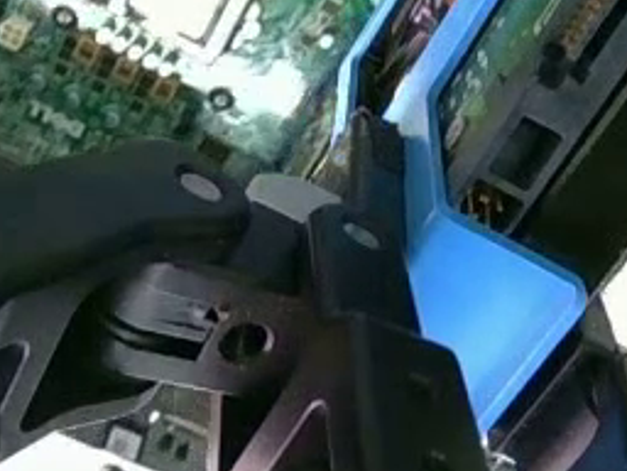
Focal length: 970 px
The surface at (x=562, y=212) farther than the surface at (x=226, y=222) by?

Approximately 21 millimetres.

For this image, determine the depth of the surface at (x=192, y=114).

Approximately 447 millimetres.

At what distance from the camera does the surface at (x=608, y=138) appear?

Approximately 124 millimetres.

What's the distance to the surface at (x=25, y=65) from the camera position?

Approximately 442 millimetres.

Nearer to camera: the surface at (x=314, y=273), or the surface at (x=378, y=450)?

The surface at (x=378, y=450).

